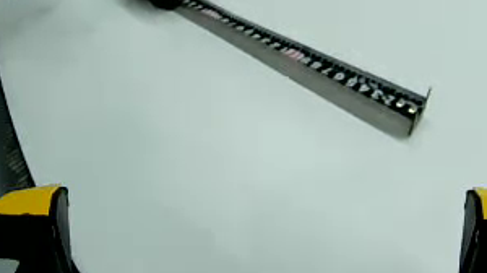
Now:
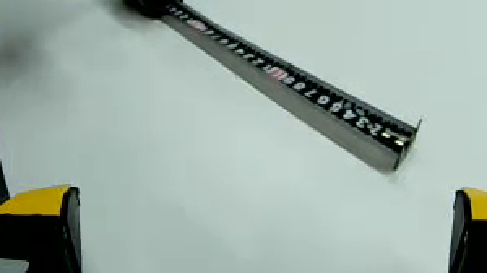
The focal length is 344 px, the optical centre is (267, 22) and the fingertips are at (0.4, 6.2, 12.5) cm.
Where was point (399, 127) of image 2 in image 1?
[411, 97]
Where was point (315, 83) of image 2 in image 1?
[331, 62]
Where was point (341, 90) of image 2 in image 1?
[355, 66]
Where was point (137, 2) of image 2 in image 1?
out of view
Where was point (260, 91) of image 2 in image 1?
[278, 71]
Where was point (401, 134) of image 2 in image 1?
[413, 102]
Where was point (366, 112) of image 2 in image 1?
[379, 85]
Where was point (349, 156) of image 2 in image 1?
[364, 125]
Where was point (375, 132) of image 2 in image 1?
[389, 102]
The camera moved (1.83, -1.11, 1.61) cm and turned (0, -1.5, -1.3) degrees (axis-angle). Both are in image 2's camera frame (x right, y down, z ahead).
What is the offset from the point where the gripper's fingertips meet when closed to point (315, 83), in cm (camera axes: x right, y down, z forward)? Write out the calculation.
Match in image 1: (331, 62)
Lens distortion: small
Corrected for the turn = (331, 62) rotated by (0, 1.5, 1.3) degrees = (339, 64)
Shift in x = 339 − 315 = 24 px
Pixels from centre = 339 − 267 = 72 px
Depth = (focal length × move right − pixels from centre × move ahead) ÷ shift = (344 × 1.83 − 72 × 1.61) ÷ 24 = (629.52 − 115.92) ÷ 24 = 513.6 ÷ 24 = 21.4 cm
Right of the camera = (x − centre x) × depth ÷ focal length = (315 − 267) × 21.4 ÷ 344 = 3.0 cm
Down from the camera = (y − centre y) × depth ÷ focal length = (83 − 22) × 21.4 ÷ 344 = 3.8 cm
From the fingertips = (right, down, depth) − fingertips = (3.0, 3.8, 21.4) − (0.4, 6.2, 12.5) = (2.6, -2.4, 8.9) cm
Is that point where the fingertips would close? no
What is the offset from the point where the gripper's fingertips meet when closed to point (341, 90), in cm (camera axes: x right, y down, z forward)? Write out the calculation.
Match in image 1: (355, 66)
Lens distortion: small
Corrected for the turn = (355, 66) rotated by (0, 1.5, 1.3) degrees = (364, 68)
Shift in x = 364 − 341 = 23 px
Pixels from centre = 364 − 267 = 97 px
Depth = (focal length × move right − pixels from centre × move ahead) ÷ shift = (344 × 1.83 − 97 × 1.61) ÷ 23 = (629.52 − 156.17) ÷ 23 = 473.35 ÷ 23 = 20.6 cm
Right of the camera ≈ 4.6 cm
Down from the camera ≈ 4.2 cm
From the fingertips = (right, down, depth) − fingertips = (4.6, 4.2, 20.6) − (0.4, 6.2, 12.5) = (4.2, -2.0, 8.1) cm
Is that point where the fingertips would close? no
